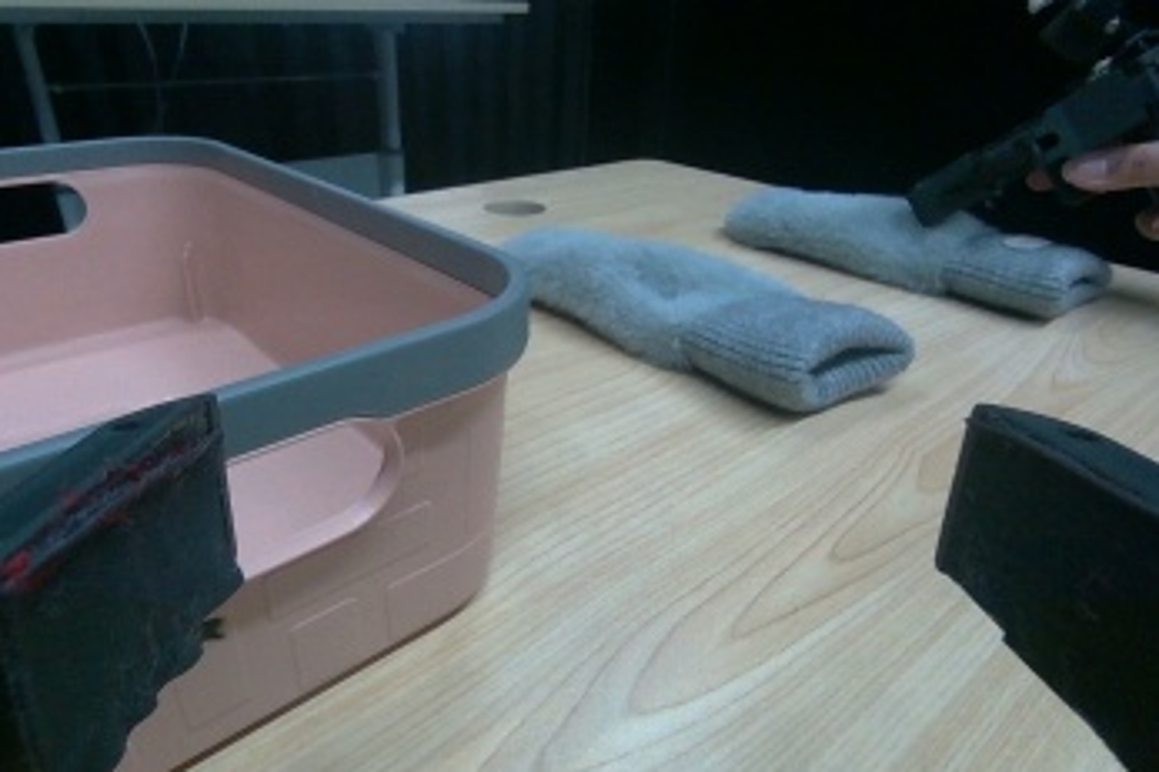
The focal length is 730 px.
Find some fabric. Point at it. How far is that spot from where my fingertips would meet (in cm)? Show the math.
Where the fingertips would meet: pixel (579, 449), depth: about 11.4 cm
Fabric: pixel (703, 315), depth: about 32.4 cm
Forward = object depth - fingertip depth = 32.4 - 11.4 = 21.0 cm
Right of the fingertips: about 7.3 cm
Down from the fingertips: about -4.6 cm
Straight-line distance = sqrt(forward^2 + right^2 + down^2) = sqrt(21.0^2 + 7.3^2 + (-4.6)^2) = 22.7 cm
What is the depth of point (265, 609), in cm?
15.1
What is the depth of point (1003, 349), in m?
0.362
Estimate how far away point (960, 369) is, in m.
0.341
